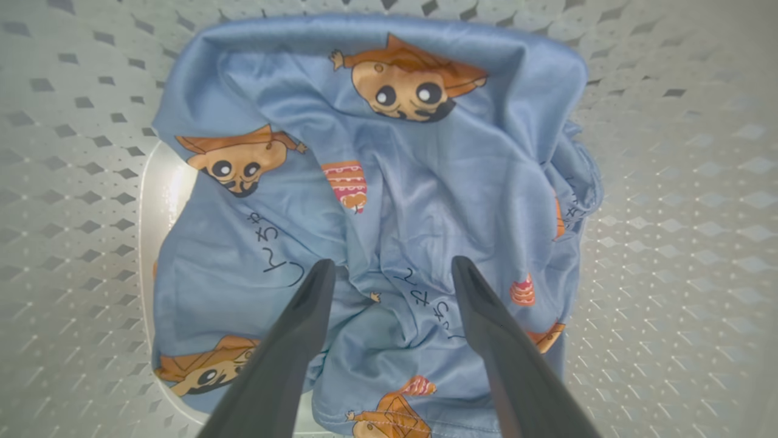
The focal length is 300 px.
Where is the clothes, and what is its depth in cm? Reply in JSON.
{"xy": [394, 182], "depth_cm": 12.0}
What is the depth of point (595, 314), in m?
0.18
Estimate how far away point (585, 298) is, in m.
0.18
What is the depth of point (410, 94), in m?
0.11
